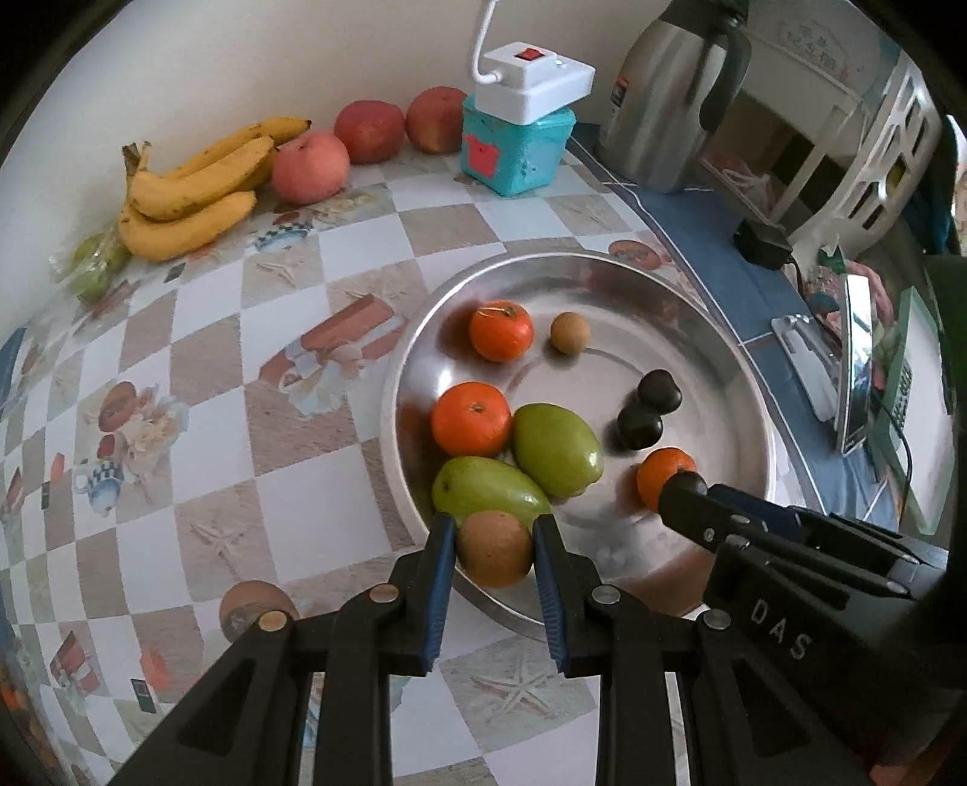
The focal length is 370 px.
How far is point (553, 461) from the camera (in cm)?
16.7
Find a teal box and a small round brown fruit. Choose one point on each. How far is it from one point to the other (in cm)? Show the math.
Teal box: at (515, 159), depth: about 24.3 cm
Small round brown fruit: at (569, 328), depth: about 21.0 cm
Offset in the image plane: about 15.9 cm
Depth offset = 24.3 - 21.0 = 3.3 cm
Distance = sqrt(offset in the image plane^2 + depth offset^2) = sqrt(15.9^2 + 3.3^2) = 16.2 cm
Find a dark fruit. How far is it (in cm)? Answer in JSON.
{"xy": [659, 391], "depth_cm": 19.9}
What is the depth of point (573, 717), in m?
0.15
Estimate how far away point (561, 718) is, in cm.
14.6
